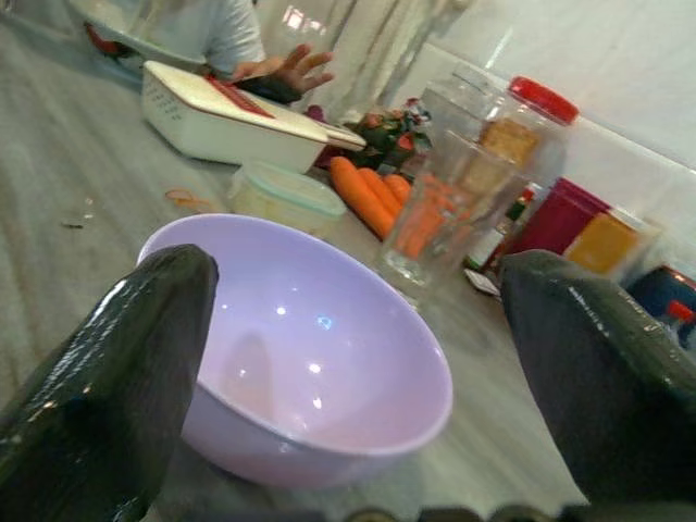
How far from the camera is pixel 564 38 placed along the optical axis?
2.225ft

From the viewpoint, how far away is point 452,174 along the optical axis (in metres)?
0.329

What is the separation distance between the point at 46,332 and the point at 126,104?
1.185ft

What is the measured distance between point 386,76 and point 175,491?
0.891 m

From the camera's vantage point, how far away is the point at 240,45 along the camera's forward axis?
0.837 meters

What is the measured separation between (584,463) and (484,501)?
18.3cm

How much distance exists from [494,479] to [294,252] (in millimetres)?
167

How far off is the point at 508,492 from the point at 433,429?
120 millimetres

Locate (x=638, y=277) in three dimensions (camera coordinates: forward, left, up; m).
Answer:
(0.487, -0.325, -0.027)

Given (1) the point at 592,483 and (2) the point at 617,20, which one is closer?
(1) the point at 592,483

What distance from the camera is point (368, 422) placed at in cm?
20.0

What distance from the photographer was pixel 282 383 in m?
0.215

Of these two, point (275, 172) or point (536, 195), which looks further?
point (536, 195)

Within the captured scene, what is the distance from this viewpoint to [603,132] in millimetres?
620

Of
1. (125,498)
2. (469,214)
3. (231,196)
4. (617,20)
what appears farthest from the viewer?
(617,20)

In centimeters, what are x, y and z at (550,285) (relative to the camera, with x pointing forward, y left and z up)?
(7.8, -3.6, -0.6)

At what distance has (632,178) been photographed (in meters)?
0.588

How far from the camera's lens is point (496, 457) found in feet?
0.854

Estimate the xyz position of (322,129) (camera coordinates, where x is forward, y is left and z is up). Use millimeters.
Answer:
(528, 29, 148)

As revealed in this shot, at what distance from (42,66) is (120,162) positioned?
20.1cm

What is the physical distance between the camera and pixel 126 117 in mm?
441

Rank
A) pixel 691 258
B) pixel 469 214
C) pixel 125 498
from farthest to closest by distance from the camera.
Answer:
pixel 691 258, pixel 469 214, pixel 125 498

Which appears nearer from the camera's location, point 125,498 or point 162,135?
point 125,498
